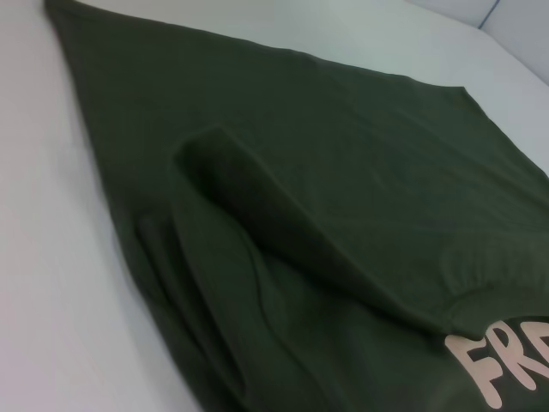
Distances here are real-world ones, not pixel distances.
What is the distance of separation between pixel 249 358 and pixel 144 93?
21.4 cm

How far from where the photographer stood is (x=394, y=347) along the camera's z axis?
0.279 meters

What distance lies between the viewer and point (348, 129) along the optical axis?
0.460 m

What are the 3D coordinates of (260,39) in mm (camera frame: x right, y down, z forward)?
(-8, -170, 526)

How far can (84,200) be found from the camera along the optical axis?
27.1 centimetres

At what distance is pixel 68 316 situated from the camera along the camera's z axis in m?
0.220

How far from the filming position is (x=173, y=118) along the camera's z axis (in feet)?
1.179

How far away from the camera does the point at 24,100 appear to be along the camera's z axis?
0.309m

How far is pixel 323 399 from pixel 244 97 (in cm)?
26.2

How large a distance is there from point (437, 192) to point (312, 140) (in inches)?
4.54

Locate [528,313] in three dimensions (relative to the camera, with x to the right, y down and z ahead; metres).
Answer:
(0.176, 0.071, 0.358)

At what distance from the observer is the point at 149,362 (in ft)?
0.722

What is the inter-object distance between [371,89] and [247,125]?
20.8 centimetres

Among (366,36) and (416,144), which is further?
(366,36)

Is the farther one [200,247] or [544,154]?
[544,154]

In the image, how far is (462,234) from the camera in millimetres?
397

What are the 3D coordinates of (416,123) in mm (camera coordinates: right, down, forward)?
(150, -87, 534)

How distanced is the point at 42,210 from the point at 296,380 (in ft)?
0.475

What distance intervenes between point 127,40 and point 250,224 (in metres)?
0.212

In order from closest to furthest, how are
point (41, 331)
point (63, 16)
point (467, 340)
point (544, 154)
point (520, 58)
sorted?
point (41, 331), point (467, 340), point (63, 16), point (544, 154), point (520, 58)

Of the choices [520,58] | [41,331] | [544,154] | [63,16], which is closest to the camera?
[41,331]

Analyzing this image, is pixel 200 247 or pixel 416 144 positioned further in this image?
pixel 416 144

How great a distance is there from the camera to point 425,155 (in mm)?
486
